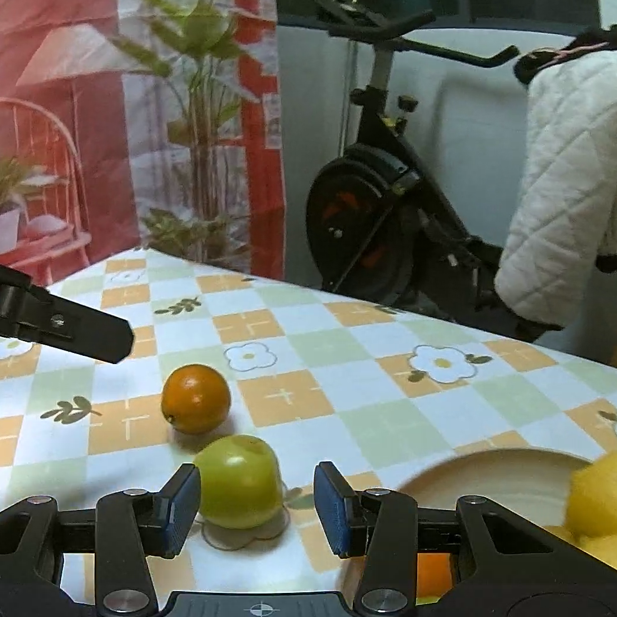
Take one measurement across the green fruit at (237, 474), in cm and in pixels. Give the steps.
True size ~ 4.5 cm
Edge pixels: (232, 435), (245, 529)
Apparent size = sqrt((245 - 232)**2 + (529 - 435)**2) = 95 px
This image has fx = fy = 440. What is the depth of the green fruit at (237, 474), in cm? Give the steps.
Distance = focal length * true size / apparent size = 440 * 4.5 / 95 = 20.8 cm
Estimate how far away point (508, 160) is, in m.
0.976
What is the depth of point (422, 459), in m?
0.245
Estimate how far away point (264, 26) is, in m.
0.805
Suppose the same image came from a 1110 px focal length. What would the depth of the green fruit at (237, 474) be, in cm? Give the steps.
Distance = focal length * true size / apparent size = 1110 * 4.5 / 95 = 52.6 cm
